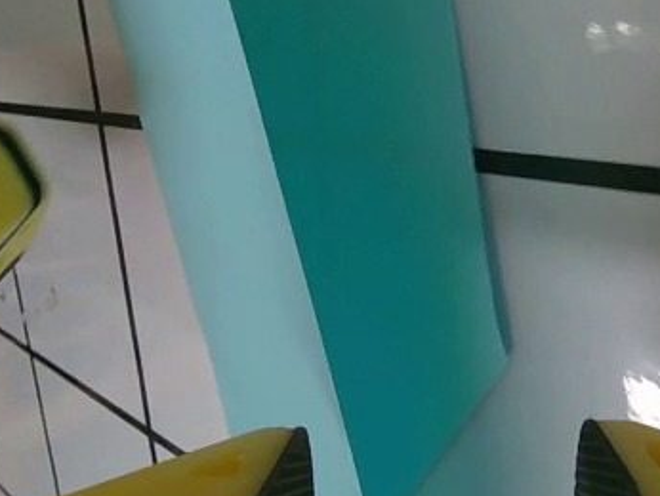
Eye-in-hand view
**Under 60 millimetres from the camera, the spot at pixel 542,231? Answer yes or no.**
No.

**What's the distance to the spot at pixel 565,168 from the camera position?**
106 millimetres.

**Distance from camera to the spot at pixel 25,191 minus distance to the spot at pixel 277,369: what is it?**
-47 millimetres.

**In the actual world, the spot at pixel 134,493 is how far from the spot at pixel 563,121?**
72 millimetres.

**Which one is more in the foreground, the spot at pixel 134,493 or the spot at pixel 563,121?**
The spot at pixel 134,493.

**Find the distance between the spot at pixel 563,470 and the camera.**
123 millimetres.

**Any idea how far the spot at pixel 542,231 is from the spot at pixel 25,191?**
86 millimetres.

